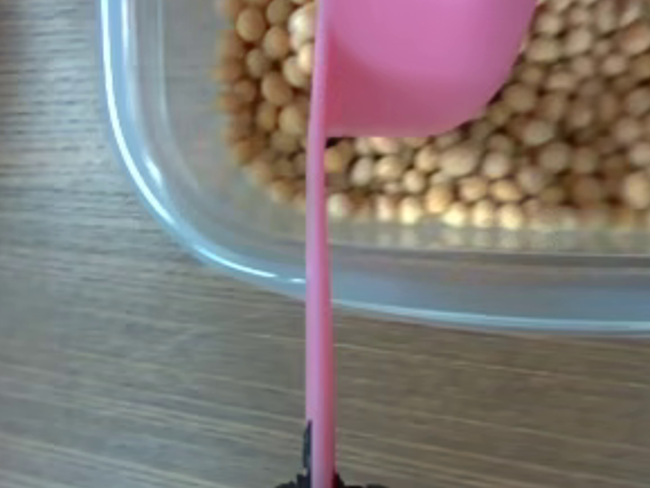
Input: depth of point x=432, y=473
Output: about 20.0 cm
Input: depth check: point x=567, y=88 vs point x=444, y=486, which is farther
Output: point x=444, y=486
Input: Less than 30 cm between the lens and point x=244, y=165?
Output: yes
